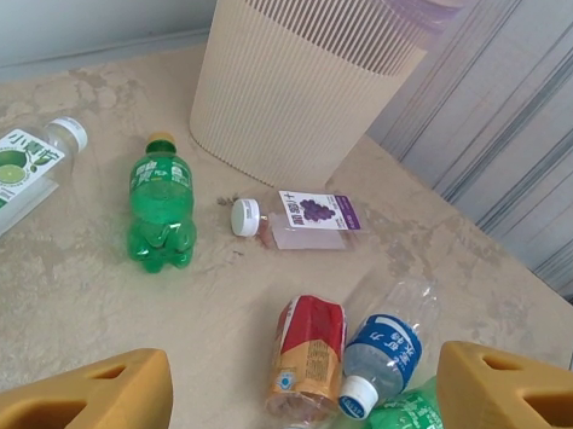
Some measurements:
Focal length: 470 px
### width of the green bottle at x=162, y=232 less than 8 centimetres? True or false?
True

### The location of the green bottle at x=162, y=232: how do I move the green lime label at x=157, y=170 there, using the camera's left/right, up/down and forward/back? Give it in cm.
1.5 centimetres to the right; 5.6 centimetres down; 3.8 centimetres back

